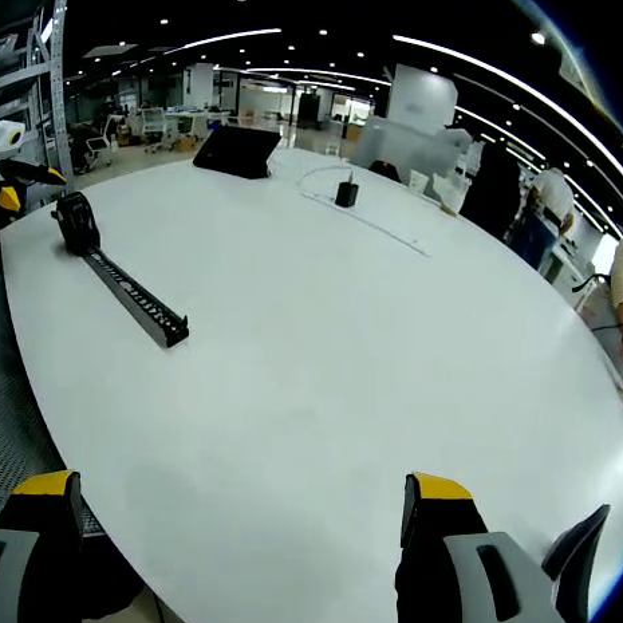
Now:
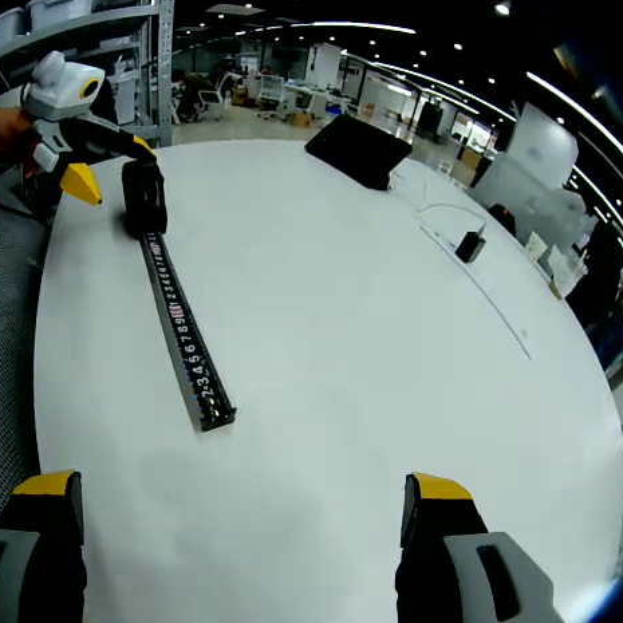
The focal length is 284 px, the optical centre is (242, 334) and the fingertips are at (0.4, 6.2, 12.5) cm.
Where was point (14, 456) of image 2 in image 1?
[13, 426]
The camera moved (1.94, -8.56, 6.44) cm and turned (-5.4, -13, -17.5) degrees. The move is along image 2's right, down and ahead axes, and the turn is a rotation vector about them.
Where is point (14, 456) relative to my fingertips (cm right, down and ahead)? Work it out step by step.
Match in image 1: (13, 426)
Lens distortion: too large to triangulate
Estimated depth ≈ 14.7 cm
Right of the camera ≈ -17.2 cm
Down from the camera ≈ 9.2 cm
From the fingertips = (right, down, depth) - fingertips = (-17.2, 9.2, 14.7) - (0.4, 6.2, 12.5) = (-17.6, 3.0, 2.2) cm
Between the fingers? no
